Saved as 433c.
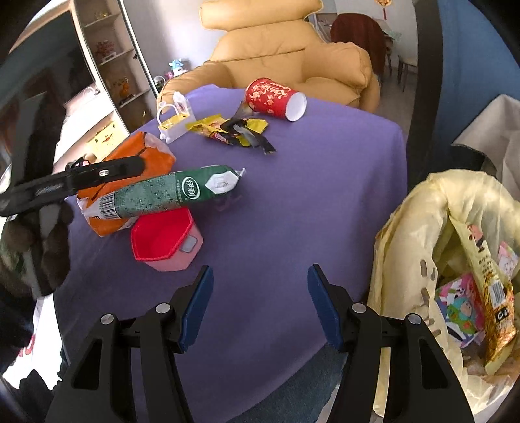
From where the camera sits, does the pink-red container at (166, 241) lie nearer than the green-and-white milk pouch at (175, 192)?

no

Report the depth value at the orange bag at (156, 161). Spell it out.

nine inches

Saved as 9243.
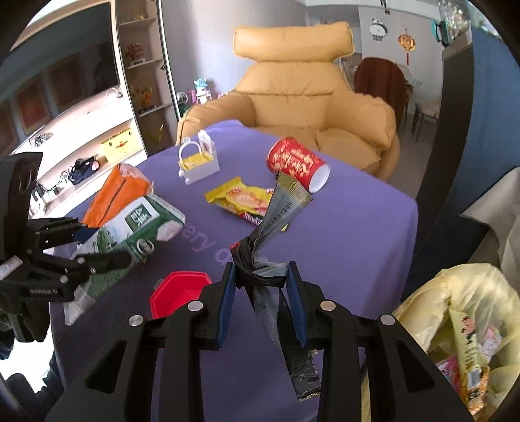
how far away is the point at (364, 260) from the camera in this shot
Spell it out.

eight inches

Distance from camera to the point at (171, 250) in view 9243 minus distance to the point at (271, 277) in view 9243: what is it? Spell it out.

five inches

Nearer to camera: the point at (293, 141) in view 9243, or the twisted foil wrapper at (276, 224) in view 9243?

the twisted foil wrapper at (276, 224) in view 9243

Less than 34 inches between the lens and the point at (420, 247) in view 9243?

yes

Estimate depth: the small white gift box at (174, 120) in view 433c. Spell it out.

thirteen inches

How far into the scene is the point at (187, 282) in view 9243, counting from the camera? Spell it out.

seven inches

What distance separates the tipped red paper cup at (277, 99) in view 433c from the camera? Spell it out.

ten inches

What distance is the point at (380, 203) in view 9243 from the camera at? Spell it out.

eleven inches

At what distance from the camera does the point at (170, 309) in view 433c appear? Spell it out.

three inches

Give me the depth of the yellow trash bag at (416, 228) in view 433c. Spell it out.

five inches

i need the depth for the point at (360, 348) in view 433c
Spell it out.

two inches

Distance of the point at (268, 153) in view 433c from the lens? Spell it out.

ten inches

